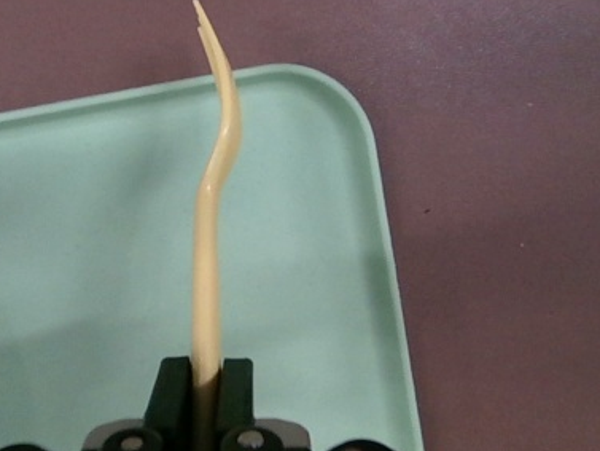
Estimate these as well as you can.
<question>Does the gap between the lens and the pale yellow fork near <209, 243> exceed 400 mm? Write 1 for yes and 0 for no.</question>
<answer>0</answer>
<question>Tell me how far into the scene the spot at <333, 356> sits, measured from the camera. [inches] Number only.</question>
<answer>9.6</answer>
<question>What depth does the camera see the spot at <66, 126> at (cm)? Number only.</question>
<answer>21.8</answer>
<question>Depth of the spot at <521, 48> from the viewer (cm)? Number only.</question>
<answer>24.1</answer>
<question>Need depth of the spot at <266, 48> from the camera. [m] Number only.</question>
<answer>0.227</answer>
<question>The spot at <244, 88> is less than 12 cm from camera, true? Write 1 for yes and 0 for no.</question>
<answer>0</answer>
